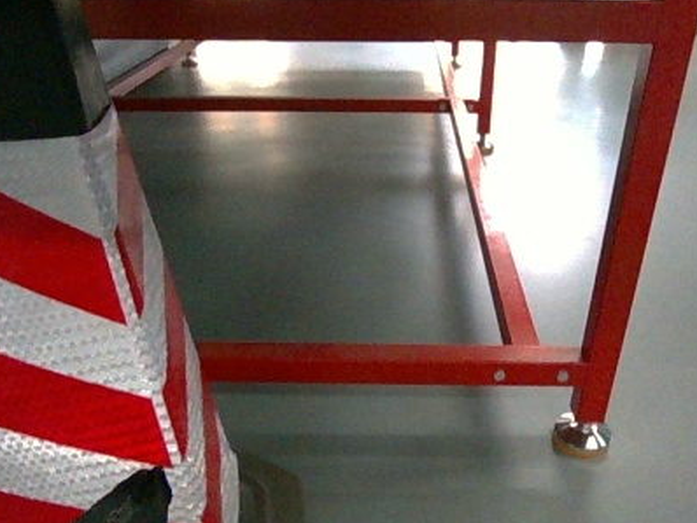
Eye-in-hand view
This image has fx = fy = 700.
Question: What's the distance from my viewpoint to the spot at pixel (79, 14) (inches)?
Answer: Roughly 20.1 in.

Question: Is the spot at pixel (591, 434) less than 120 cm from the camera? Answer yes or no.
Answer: Yes

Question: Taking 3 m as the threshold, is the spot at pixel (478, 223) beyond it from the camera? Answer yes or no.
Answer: No

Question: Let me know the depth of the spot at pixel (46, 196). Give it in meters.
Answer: I'd estimate 0.492 m.

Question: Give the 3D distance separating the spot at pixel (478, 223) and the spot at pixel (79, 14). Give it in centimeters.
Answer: Just about 89.8 cm.

